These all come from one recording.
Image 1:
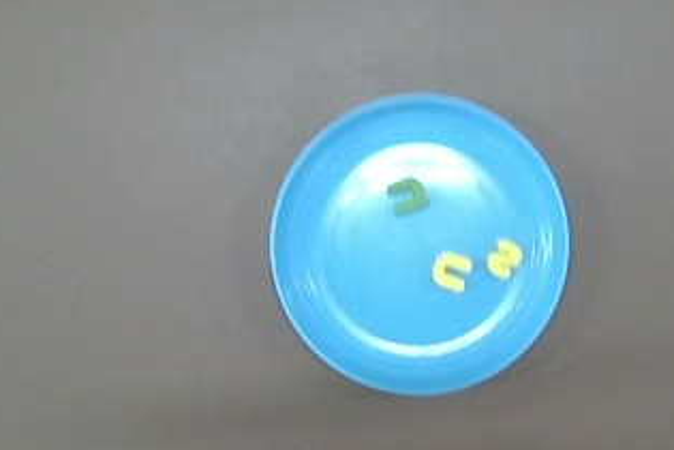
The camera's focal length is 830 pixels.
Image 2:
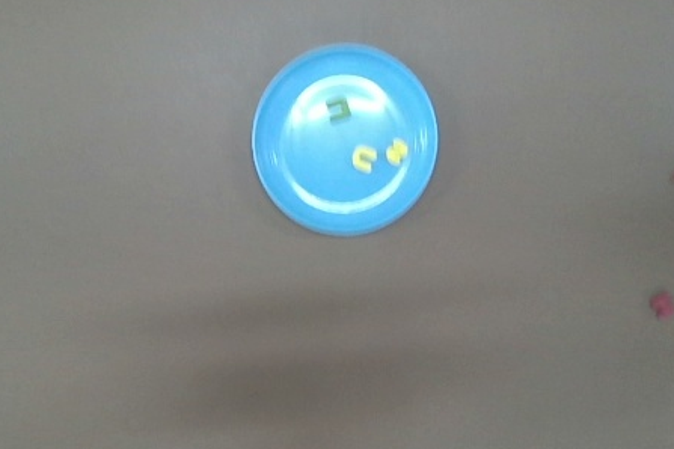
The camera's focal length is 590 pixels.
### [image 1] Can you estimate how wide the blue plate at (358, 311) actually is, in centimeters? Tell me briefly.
It's about 19.7 centimetres across.

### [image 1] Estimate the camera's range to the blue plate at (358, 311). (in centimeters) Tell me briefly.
Estimated at 56.8 centimetres.

